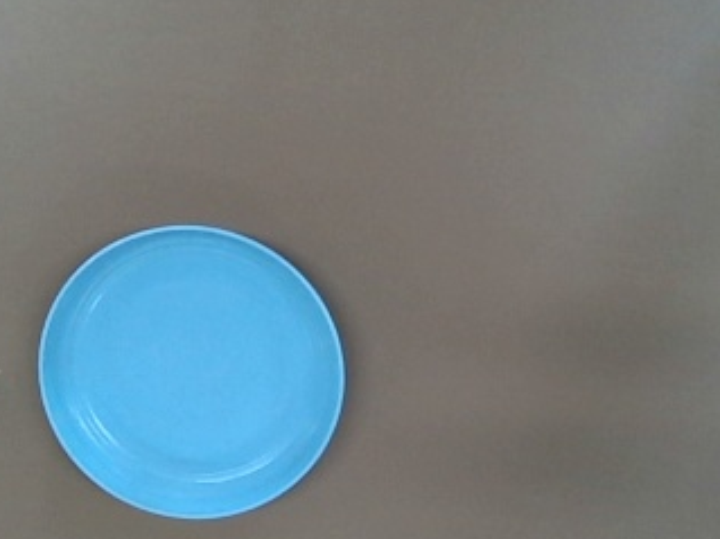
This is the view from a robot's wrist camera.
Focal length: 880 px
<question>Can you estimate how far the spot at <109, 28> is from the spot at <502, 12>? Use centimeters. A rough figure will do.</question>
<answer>24 cm</answer>
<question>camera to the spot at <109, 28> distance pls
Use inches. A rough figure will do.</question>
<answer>21 in</answer>
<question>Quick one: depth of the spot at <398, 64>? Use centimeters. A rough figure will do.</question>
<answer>55 cm</answer>
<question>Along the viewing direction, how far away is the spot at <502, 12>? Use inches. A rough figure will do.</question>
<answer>22 in</answer>
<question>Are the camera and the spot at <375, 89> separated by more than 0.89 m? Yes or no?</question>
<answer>no</answer>
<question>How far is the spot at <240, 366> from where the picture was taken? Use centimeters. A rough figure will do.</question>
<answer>58 cm</answer>
